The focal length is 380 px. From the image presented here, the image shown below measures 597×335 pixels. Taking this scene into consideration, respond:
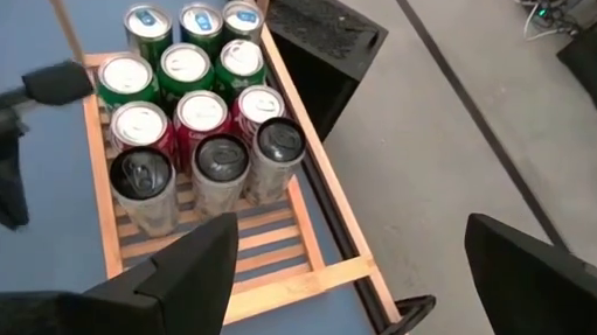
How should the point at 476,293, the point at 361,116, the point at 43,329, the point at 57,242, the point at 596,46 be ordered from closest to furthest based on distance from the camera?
1. the point at 43,329
2. the point at 57,242
3. the point at 476,293
4. the point at 361,116
5. the point at 596,46

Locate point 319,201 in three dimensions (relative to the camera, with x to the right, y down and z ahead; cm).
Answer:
(3.1, 4.9, 55.5)

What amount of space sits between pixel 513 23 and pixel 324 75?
5.882 ft

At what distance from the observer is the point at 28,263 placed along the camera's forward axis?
0.45 metres

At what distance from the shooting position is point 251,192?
1.574ft

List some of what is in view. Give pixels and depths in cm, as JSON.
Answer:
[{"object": "shelf", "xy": [309, 286], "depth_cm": 34.0}]

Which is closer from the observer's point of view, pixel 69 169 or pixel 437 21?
pixel 69 169

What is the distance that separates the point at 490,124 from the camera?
1.83 m

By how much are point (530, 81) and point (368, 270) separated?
7.094 feet

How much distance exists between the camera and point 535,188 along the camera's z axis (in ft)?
5.64

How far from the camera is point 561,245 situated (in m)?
1.61

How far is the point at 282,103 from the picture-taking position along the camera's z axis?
18.20 inches

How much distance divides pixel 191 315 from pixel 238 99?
393mm

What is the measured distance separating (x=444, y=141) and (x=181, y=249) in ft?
5.86

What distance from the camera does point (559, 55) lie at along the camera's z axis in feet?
7.17

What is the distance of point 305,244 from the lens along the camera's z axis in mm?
516

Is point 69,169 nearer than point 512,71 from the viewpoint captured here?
Yes

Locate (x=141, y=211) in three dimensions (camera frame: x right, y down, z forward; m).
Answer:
(-0.149, 0.042, 0.371)
